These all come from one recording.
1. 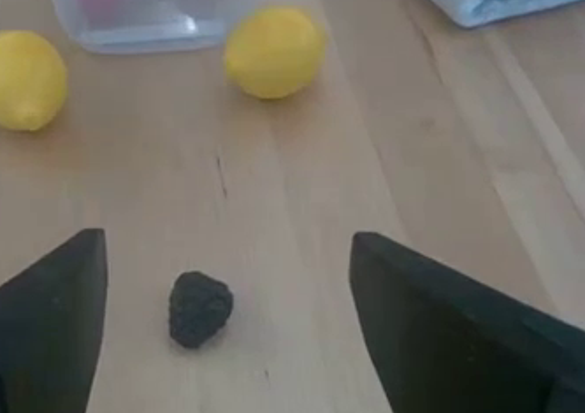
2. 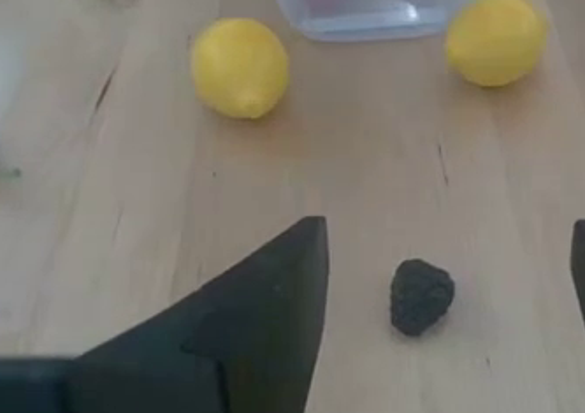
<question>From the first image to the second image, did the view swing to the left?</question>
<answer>yes</answer>
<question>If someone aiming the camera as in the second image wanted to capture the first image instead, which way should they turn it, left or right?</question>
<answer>right</answer>
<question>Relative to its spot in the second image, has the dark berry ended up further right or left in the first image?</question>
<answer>left</answer>
